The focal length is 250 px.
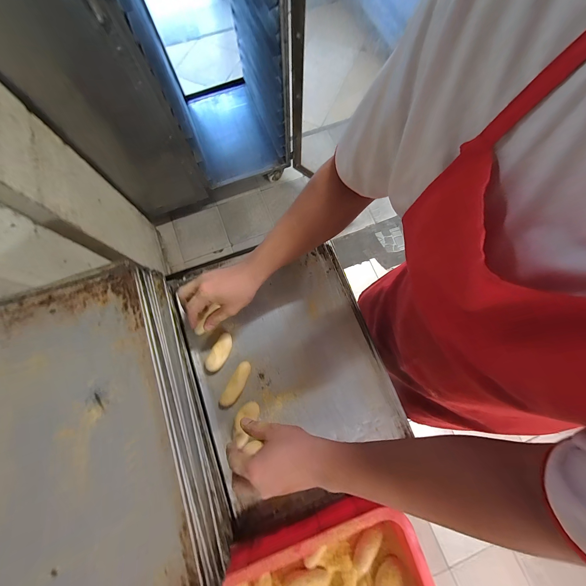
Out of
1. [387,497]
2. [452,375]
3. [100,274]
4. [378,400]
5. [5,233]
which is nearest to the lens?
[387,497]

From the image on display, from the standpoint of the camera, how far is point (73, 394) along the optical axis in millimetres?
346

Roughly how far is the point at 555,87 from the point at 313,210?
0.913 feet

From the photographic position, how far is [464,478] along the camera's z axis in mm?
264

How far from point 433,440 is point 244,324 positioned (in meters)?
0.35

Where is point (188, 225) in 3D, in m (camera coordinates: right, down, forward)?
(-0.668, -0.430, 1.609)

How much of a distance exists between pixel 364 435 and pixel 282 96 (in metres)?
1.39

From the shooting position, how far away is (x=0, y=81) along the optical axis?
29.17 inches

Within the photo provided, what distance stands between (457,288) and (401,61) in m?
0.21

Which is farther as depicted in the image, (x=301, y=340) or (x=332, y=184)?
(x=301, y=340)

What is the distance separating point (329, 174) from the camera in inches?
14.78

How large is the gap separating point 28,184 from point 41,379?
0.67 meters

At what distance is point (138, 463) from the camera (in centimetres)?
32.6

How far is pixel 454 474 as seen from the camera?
0.27 metres

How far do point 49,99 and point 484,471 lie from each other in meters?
1.43

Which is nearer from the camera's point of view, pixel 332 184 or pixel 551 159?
pixel 551 159

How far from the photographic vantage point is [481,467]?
261mm

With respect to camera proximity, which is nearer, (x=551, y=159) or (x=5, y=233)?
(x=551, y=159)

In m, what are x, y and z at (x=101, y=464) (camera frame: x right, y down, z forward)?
(-0.246, 0.220, 0.323)

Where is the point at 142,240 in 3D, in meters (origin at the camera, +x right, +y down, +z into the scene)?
(-0.781, -0.274, 1.305)

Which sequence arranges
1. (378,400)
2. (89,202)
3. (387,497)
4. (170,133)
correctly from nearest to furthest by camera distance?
(387,497)
(378,400)
(89,202)
(170,133)

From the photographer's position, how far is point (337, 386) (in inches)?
18.99

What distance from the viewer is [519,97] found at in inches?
6.32
